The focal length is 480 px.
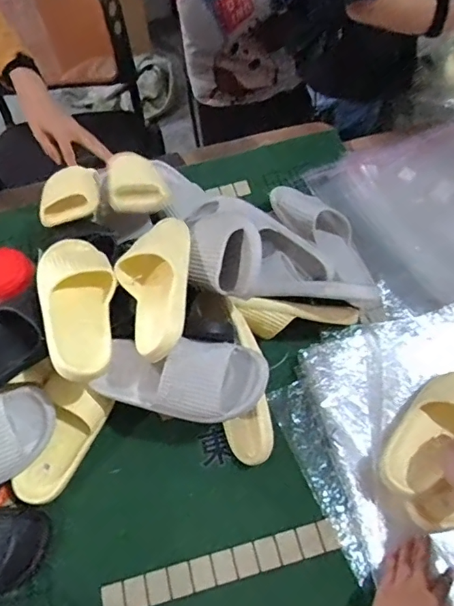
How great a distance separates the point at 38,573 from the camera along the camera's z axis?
0.646 meters

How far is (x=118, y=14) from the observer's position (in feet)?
3.974

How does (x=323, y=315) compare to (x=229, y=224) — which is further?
(x=323, y=315)

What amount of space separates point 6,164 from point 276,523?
1.187 meters

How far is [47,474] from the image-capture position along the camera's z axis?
69.7 cm

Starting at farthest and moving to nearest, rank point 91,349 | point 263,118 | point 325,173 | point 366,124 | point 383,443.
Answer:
point 263,118 → point 366,124 → point 325,173 → point 383,443 → point 91,349

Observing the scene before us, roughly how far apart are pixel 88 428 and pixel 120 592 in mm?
222

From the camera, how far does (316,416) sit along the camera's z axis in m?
0.720

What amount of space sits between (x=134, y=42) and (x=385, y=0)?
1243 millimetres

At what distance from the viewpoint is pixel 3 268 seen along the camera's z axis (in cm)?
75.0

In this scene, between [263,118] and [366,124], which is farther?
[263,118]

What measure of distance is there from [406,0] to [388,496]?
73.9 centimetres

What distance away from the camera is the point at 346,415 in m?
0.713

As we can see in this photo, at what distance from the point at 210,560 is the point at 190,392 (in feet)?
0.762

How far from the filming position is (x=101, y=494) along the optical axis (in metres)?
0.702

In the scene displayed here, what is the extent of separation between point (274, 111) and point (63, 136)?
0.558m

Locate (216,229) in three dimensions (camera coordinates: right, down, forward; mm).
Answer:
(-15, -102, 672)

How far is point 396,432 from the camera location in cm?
69.1

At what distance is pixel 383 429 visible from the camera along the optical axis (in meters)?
0.694

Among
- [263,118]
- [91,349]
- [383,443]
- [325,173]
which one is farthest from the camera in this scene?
[263,118]

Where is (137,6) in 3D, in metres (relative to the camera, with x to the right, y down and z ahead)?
(-0.311, -1.035, 1.682)

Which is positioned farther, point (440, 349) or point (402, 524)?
point (440, 349)

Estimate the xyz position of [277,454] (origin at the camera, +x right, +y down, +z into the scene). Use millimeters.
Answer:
(75, 224, 716)
